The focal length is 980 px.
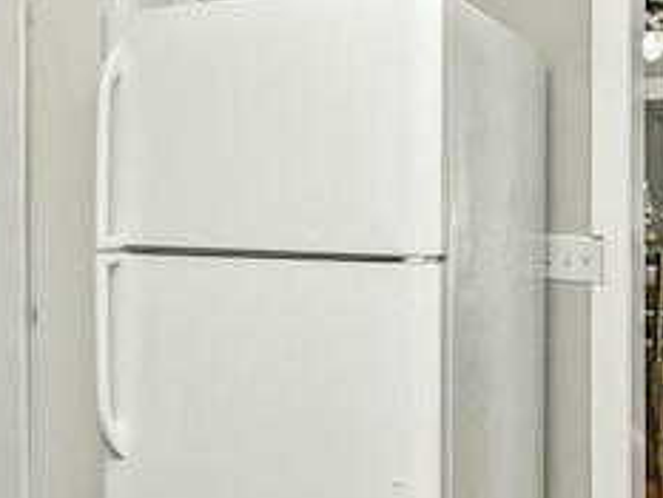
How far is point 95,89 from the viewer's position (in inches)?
95.9

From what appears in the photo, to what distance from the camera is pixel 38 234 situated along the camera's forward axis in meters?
2.54

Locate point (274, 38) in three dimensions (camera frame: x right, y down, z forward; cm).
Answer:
(-11, -38, 182)

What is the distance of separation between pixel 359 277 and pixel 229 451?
1.45 feet

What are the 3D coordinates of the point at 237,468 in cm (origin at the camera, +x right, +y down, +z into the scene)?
(-18, 42, 186)

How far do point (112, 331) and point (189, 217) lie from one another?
0.30 metres

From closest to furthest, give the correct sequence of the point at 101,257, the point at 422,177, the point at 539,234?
the point at 422,177, the point at 101,257, the point at 539,234

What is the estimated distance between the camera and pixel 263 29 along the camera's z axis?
1834 millimetres

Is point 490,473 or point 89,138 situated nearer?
point 490,473

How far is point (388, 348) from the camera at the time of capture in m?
1.71

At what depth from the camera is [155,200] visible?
197 centimetres

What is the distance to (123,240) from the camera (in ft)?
6.56

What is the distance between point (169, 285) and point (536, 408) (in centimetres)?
98

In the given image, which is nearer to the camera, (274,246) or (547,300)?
(274,246)

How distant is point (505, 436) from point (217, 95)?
3.08 feet

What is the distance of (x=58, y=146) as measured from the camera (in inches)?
98.5

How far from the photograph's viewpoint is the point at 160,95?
6.43 feet

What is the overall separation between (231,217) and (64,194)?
80 cm

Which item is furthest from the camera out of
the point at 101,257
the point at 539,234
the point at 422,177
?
the point at 539,234

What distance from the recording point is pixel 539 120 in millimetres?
2387

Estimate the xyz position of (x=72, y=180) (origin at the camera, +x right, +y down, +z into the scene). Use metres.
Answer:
(-0.66, -0.17, 2.49)

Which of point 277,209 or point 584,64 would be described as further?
point 584,64

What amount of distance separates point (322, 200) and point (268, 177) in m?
0.12
